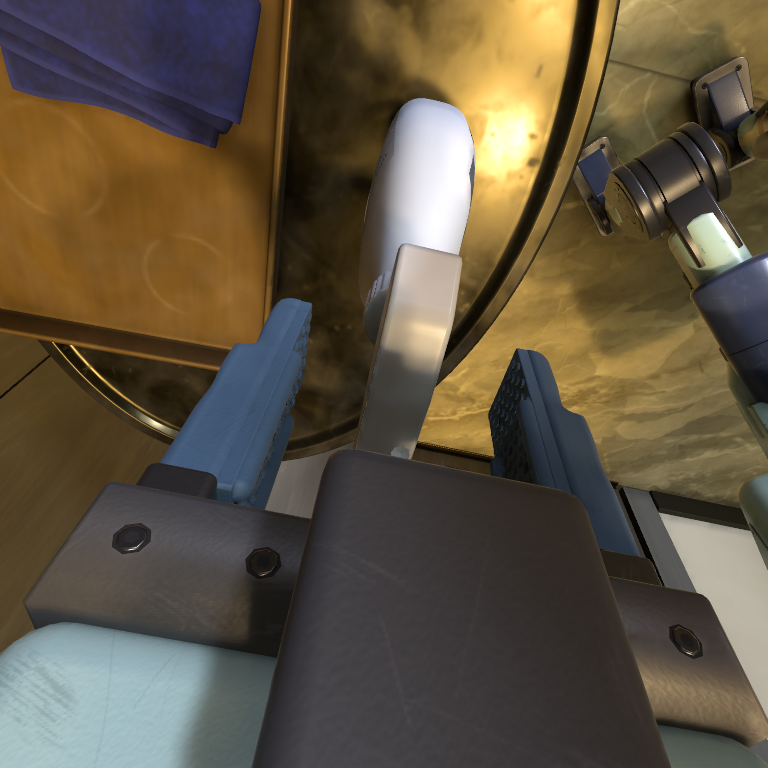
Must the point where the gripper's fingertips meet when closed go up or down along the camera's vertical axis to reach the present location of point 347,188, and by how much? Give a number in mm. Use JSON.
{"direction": "up", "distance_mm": 127}

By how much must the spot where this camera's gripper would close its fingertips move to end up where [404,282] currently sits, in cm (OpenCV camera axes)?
(-0.1, -2.1, -2.3)

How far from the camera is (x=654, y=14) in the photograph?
2.329 feet

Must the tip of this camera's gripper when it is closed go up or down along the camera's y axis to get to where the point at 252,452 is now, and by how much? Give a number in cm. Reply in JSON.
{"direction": "down", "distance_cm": 2.1}

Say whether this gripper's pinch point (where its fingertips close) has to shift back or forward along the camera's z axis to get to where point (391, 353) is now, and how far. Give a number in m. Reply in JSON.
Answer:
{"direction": "back", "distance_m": 0.021}

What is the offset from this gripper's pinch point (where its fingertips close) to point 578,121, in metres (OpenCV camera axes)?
(0.110, -0.151, 0.135)

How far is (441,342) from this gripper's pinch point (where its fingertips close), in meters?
0.025

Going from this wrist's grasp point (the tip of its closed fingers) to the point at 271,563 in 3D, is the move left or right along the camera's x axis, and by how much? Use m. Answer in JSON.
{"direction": "left", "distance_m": 0.022}

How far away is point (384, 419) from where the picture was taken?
0.486 ft

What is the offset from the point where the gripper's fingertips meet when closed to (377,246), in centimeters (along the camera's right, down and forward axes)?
(-1.0, -5.2, 5.2)

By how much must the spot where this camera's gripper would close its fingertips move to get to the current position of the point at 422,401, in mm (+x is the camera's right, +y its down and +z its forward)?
(4, 13, -15)

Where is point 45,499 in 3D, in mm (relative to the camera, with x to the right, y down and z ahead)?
(-409, 140, 587)

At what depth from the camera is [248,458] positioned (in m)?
0.094

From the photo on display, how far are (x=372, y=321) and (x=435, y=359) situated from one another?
2.00 inches

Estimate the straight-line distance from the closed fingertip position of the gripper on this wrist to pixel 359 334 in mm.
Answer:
248

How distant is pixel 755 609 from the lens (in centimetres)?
105.0

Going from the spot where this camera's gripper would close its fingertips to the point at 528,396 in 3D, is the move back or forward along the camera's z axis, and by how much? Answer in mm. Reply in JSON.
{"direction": "back", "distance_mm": 26}

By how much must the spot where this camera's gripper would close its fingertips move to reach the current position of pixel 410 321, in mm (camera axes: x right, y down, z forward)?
(0, -10, -25)

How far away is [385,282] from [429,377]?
0.175 feet

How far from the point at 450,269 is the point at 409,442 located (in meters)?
0.054
